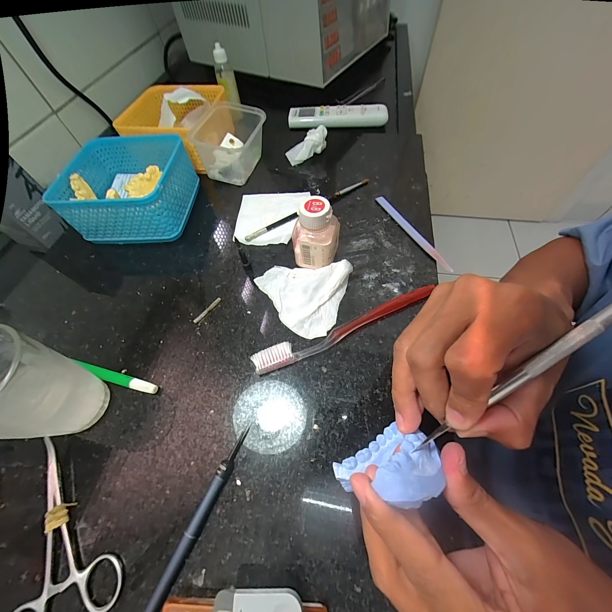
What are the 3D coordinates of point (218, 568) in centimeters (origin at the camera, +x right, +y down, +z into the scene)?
(-5.7, 17.2, 17.1)

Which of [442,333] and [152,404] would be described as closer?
[442,333]

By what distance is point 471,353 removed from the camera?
117mm

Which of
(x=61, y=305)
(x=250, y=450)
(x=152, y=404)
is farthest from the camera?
(x=61, y=305)

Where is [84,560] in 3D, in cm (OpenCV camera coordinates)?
(-14.9, 17.1, 17.6)

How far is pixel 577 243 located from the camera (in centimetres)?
27.8

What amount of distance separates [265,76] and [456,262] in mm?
1414

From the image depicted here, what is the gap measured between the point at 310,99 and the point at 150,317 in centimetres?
58.7

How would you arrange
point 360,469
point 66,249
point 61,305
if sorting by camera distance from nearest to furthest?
point 360,469, point 61,305, point 66,249

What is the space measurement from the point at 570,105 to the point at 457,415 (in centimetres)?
149.6

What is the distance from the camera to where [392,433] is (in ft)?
0.578

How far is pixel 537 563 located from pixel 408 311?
0.177 metres

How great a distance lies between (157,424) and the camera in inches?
8.60

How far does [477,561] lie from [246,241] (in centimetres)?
33.0

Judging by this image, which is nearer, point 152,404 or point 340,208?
point 152,404

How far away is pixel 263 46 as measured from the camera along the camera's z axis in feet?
1.649

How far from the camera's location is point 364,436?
8.03 inches

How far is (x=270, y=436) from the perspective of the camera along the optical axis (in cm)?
20.9

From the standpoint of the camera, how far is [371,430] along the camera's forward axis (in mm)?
206

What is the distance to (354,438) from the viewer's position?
8.03 inches

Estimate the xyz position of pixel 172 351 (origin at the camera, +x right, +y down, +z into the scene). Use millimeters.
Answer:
(-129, 44, 252)

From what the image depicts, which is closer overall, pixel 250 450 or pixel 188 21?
pixel 250 450

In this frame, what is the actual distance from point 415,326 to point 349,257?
15.3cm
